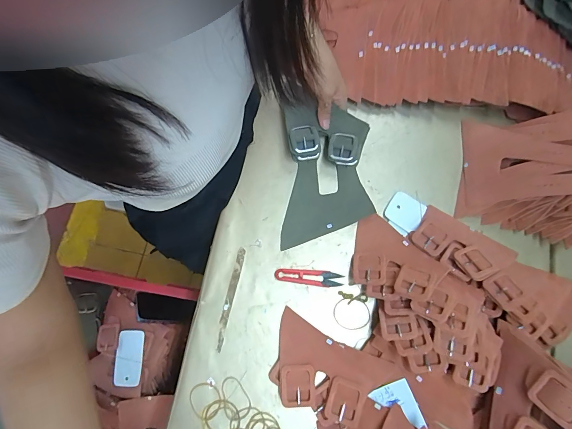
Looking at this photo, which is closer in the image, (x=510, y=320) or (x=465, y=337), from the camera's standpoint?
(x=465, y=337)

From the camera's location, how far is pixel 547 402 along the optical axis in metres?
0.369

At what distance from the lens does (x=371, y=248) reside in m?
0.487

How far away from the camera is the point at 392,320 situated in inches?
17.22

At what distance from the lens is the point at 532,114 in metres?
0.531

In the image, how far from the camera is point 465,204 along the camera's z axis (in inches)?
20.37

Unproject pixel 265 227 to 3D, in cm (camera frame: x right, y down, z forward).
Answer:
(-3.3, 2.1, 50.0)

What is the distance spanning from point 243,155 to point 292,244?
16.2 centimetres

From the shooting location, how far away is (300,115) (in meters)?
0.515

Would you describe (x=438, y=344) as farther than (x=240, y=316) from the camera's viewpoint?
No

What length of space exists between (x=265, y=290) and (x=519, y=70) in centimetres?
53.3

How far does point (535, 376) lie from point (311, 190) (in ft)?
1.229

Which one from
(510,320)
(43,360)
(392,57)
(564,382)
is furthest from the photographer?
(392,57)

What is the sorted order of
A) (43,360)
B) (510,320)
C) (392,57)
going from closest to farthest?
(43,360)
(510,320)
(392,57)

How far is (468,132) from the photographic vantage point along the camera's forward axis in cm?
54.4

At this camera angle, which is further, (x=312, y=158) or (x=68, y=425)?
(x=312, y=158)

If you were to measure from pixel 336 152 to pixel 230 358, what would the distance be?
344 mm

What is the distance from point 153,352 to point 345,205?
483mm

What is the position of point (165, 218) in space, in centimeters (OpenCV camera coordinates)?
(-18.1, 0.6, 48.2)

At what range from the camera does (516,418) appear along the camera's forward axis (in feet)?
1.261

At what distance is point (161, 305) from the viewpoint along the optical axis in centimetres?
69.3

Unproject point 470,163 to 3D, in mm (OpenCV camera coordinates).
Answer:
(304, -83, 526)

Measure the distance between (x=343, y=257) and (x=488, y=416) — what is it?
282mm
